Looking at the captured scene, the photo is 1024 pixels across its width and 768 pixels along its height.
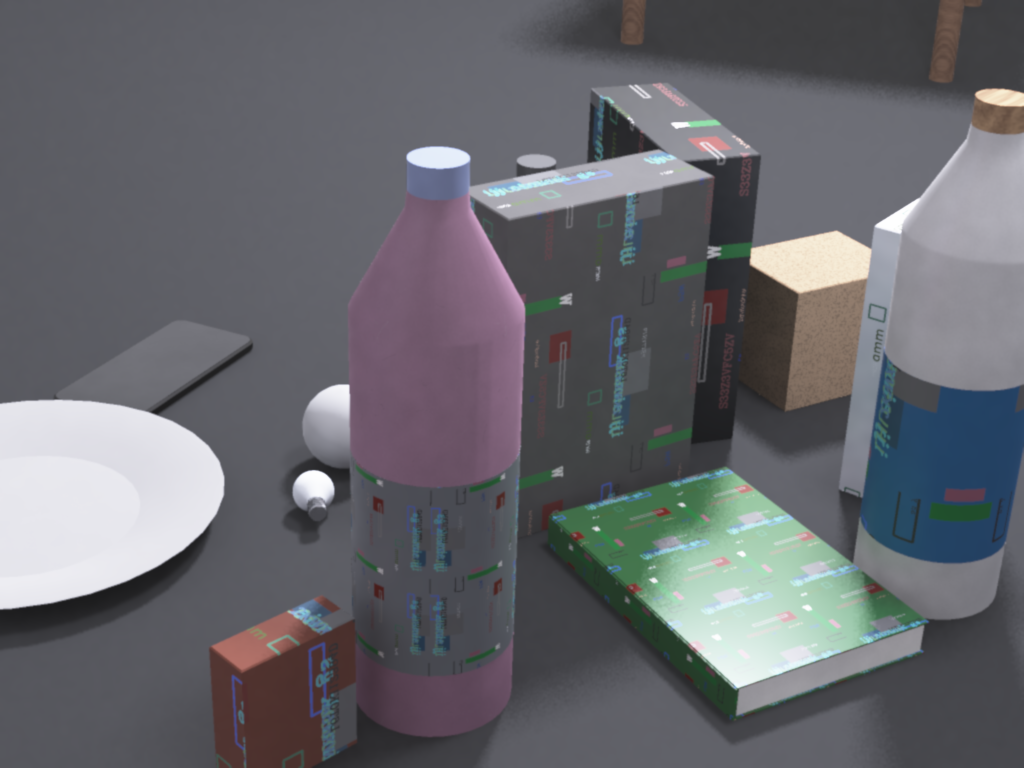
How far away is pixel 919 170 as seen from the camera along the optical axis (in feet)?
5.708

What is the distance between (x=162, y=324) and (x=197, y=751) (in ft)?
1.752

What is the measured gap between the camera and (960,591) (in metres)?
1.020

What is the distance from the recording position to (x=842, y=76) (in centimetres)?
202.6

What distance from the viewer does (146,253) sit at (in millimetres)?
1489

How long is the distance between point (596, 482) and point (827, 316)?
24.4 centimetres

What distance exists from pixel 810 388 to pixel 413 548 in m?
0.490

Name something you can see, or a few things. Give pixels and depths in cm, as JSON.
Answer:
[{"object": "book", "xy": [735, 590], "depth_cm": 100.9}, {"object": "bulb", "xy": [313, 494], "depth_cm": 109.7}]

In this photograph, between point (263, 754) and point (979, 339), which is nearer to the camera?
point (263, 754)

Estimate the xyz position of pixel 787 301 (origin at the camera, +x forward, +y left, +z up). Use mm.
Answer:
(1230, -198, 59)

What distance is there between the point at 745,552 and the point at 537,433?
148 millimetres

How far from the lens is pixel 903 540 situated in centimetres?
101.3

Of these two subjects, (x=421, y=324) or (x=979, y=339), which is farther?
(x=979, y=339)

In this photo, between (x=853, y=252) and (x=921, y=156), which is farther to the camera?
(x=921, y=156)

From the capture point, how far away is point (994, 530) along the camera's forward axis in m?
1.009

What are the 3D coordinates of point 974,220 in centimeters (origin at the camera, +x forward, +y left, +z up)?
(92.5, -25.0, 8.9)

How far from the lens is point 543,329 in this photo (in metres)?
1.034

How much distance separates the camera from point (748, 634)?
0.970 meters
